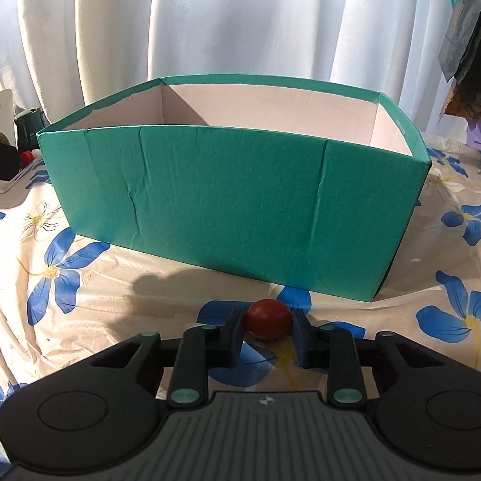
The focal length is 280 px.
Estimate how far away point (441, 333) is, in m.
0.161
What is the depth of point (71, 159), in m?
0.158
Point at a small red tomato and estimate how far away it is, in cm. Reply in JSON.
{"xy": [268, 319], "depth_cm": 13.0}
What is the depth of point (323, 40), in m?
0.387
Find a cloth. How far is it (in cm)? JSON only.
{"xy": [52, 296], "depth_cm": 17.0}
